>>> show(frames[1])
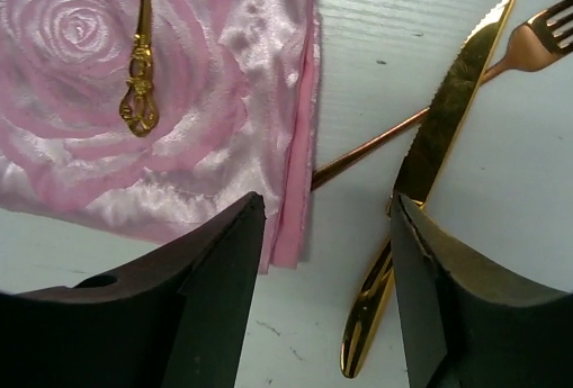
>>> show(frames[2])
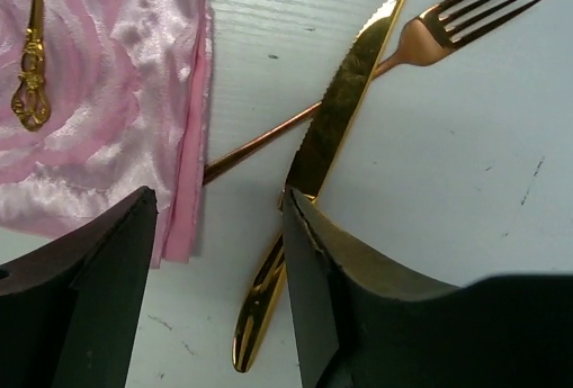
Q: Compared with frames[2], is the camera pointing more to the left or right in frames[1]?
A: left
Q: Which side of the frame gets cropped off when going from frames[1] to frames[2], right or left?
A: left
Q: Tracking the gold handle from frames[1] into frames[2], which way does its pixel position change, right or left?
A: left
